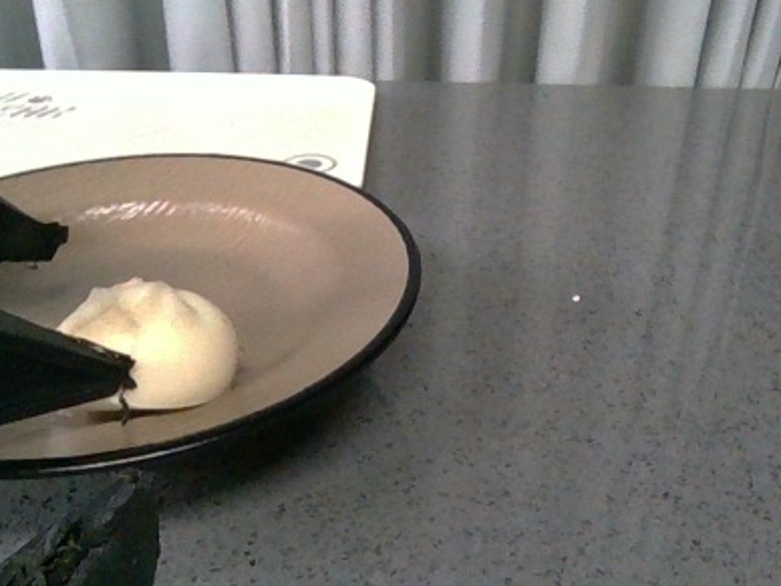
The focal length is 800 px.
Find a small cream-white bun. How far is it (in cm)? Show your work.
Position in the image: (184, 345)
Opposite edges: (109, 289), (212, 397)
Apparent size = √((212 - 109)² + (397 - 289)²) = 149 px
Real size ≈ 4.4 cm
Depth = focal length × real size / apparent size = 800 × 4.4 / 149 = 23.6 cm
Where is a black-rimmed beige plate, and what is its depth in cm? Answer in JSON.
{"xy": [308, 264], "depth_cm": 33.8}
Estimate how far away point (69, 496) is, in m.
0.258
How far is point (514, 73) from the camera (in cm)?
74.9
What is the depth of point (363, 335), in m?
0.256
